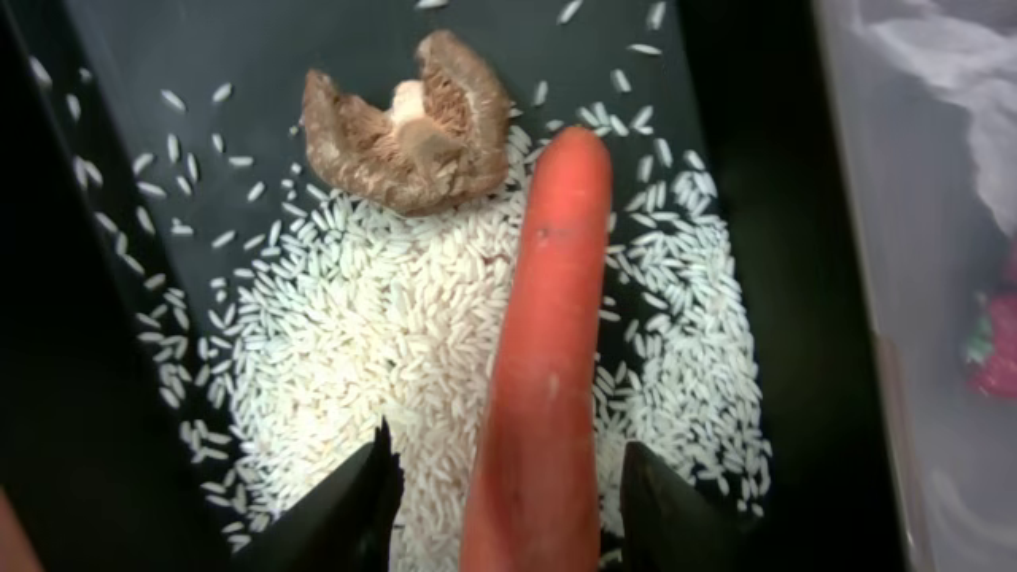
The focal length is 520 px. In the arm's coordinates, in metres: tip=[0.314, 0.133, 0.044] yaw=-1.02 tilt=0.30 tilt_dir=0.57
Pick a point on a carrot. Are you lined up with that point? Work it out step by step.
Carrot: pixel (545, 450)
Spot straight below the gripper: (504, 455)
Offset right in the image ≈ 0.009 m
Offset up in the image ≈ 0.001 m
Image right, in the arm's axes = (cos(yaw), sin(yaw)) = (cos(-1.02), sin(-1.02)) = (0.523, -0.852)
Image up, in the arm's axes = (-sin(yaw), cos(yaw)) = (0.852, 0.523)
Move = offset right × image right + offset up × image up = 0.009 × (0.523, -0.852) + 0.001 × (0.852, 0.523) = (0.006, -0.007) m
Target = tip + move = (0.314, 0.133) + (0.006, -0.007) = (0.320, 0.126) m
Distance to move = √(0.006² + (-0.007)²) = 0.009 m
Lined up (within 0.02 m)? 0.009 < 0.02, so yes
